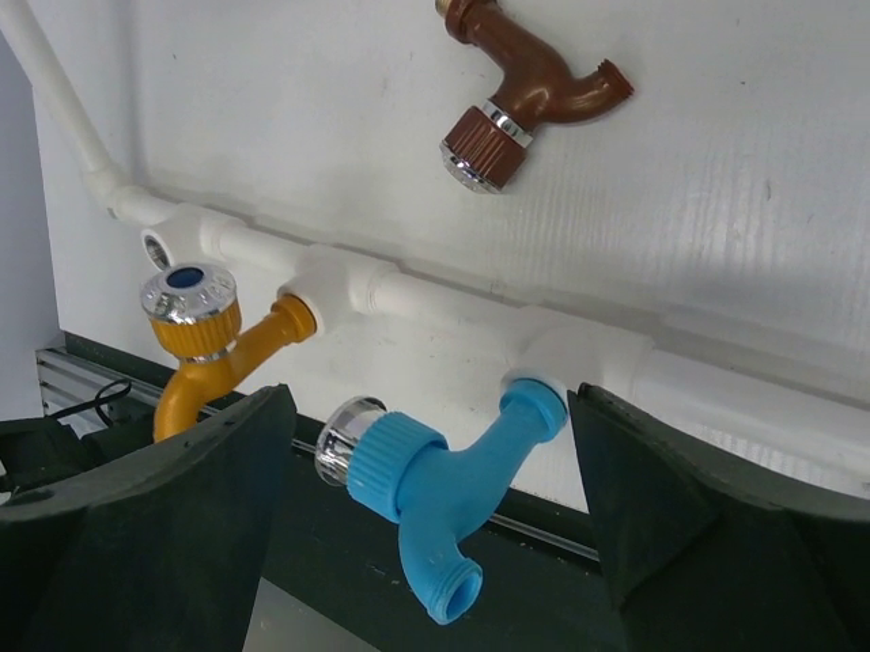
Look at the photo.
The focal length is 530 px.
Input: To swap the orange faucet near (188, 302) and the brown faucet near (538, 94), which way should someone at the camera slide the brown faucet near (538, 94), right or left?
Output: left
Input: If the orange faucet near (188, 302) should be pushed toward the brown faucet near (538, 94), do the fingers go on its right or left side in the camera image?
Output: left
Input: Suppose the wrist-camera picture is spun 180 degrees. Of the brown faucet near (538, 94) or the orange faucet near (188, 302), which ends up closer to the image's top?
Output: the orange faucet
